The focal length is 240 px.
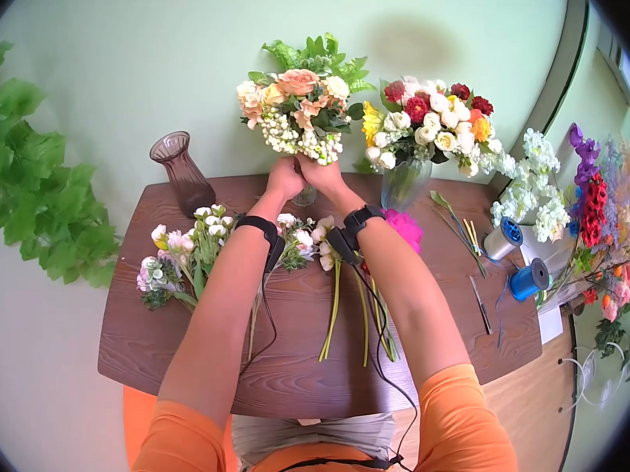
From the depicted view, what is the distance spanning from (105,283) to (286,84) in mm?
695

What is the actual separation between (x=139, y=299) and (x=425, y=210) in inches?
30.10

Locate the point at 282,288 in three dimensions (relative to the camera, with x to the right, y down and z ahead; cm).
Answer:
(-6.6, 10.8, 48.5)

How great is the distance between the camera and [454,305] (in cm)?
48.1

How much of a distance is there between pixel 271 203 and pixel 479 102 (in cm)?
40.8

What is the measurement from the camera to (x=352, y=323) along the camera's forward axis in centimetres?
45.1

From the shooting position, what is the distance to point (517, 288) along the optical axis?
0.48m

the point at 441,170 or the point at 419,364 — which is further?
the point at 441,170

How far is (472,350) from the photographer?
42.1 cm

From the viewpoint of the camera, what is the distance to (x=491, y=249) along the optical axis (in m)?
0.54

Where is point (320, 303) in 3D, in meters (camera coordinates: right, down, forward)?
(0.011, 0.135, 0.471)

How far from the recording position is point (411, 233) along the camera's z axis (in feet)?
1.60

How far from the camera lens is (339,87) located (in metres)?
0.32

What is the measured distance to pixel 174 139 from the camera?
17.23 inches

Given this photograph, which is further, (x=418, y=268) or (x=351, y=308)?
(x=351, y=308)

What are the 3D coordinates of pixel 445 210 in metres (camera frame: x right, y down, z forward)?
(0.368, -0.069, 0.608)

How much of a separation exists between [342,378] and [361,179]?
53.0cm

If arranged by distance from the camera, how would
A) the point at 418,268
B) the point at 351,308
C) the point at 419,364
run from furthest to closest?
the point at 351,308 → the point at 418,268 → the point at 419,364

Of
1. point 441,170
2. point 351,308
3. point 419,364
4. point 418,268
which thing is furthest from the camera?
point 441,170

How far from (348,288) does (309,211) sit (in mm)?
205

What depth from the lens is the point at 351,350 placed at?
1.391 feet

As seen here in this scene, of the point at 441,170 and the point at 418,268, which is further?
the point at 441,170

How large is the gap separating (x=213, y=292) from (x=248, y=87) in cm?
33.6
